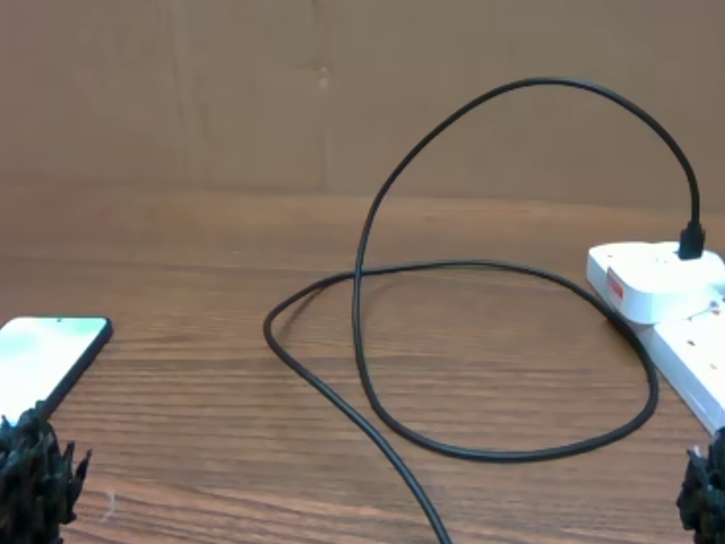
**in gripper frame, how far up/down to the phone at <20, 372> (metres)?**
Down by 0.174 metres.

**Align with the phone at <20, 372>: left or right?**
Left.

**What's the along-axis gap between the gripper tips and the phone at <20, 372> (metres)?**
Approx. 0.242 metres.

